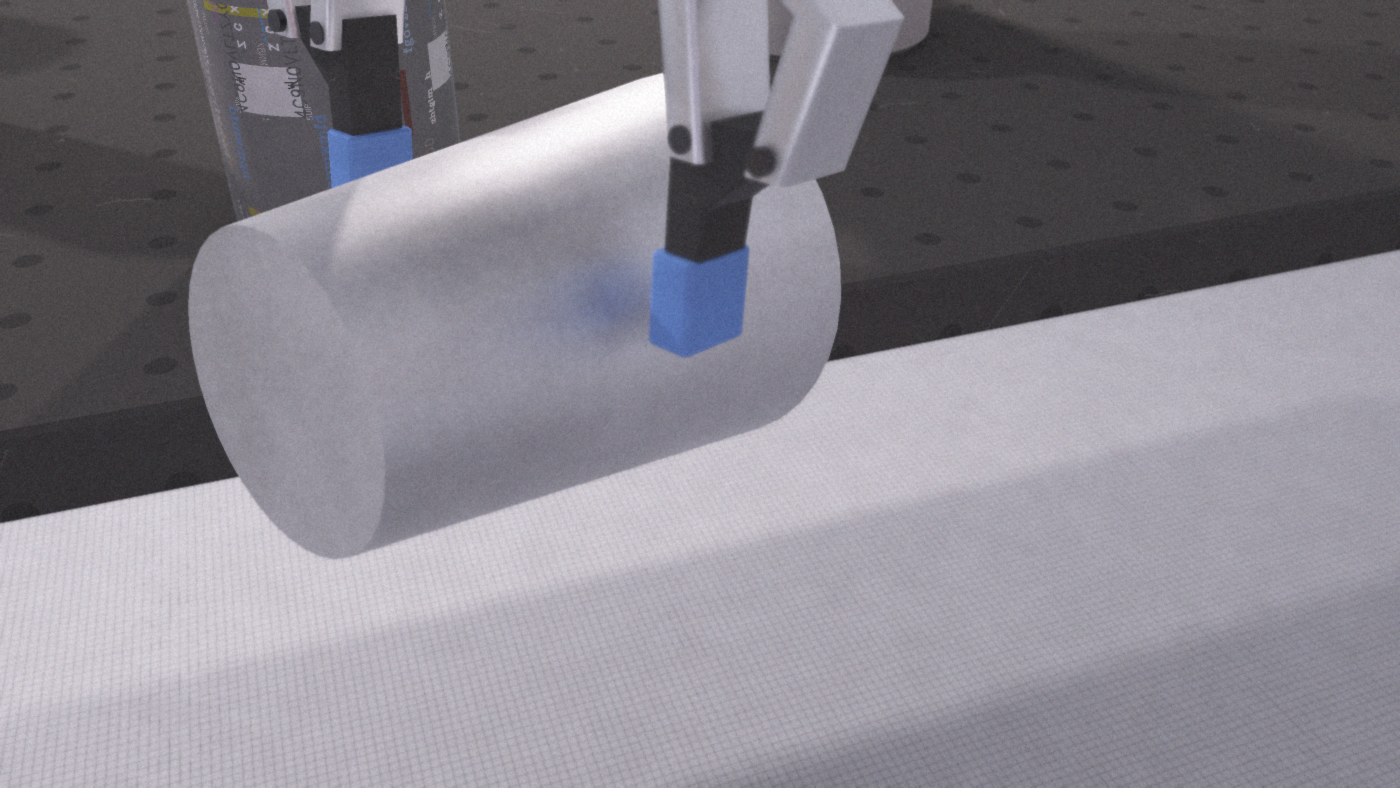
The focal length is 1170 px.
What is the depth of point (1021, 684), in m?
1.430
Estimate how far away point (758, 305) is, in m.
0.225
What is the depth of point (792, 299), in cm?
23.1
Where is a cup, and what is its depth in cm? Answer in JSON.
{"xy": [489, 328], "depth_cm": 18.7}
